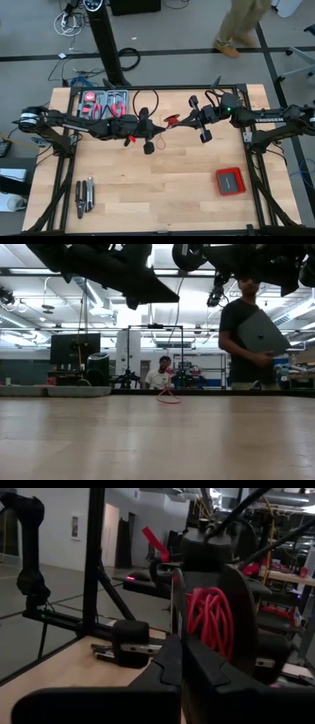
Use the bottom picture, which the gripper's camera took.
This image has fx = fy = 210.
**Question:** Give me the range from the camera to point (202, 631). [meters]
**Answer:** 0.125 m

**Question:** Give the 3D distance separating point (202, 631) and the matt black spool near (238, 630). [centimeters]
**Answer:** 2.2 cm

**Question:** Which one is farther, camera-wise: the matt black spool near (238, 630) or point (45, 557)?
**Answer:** Point (45, 557)

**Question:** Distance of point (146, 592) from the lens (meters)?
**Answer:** 1.088 m

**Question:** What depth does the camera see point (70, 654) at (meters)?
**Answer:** 0.597 m

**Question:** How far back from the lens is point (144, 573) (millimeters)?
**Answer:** 1191 mm

